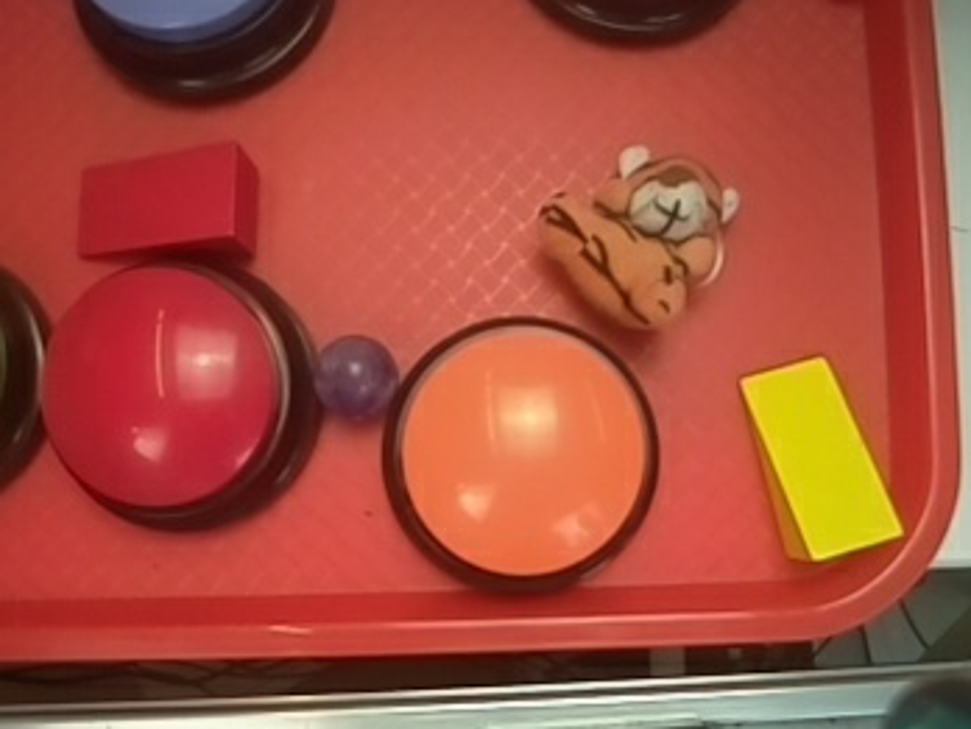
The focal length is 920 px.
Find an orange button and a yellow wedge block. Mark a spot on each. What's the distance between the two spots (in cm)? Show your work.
Orange button: at (517, 445), depth ≈ 27.1 cm
Yellow wedge block: at (818, 459), depth ≈ 28.7 cm
Offset across the image ≈ 9.4 cm
Depth offset = 28.7 − 27.1 = 1.6 cm
Distance = √(offset across the image² + depth offset²) = √(9.4² + 1.6²) = 9.5 cm
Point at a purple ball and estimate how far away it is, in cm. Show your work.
Location: (355, 378)
Opposite edges: (357, 336), (357, 423)
Apparent size = 423 − 336 = 87 px
Physical size ≈ 2.7 cm
Distance from the camera = focal length × physical size / apparent size = 920 × 2.7 / 87 = 28.6 cm
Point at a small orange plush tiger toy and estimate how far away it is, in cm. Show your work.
Location: (643, 238)
Opposite edges: (579, 295), (703, 170)
Apparent size = √((703 − 579)² + (295 − 170)²) = 176 px
Physical size ≈ 5.3 cm
Distance from the camera = focal length × physical size / apparent size = 920 × 5.3 / 176 = 27.7 cm
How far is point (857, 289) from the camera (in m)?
0.308
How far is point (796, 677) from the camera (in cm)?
29.6
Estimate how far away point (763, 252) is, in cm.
30.7
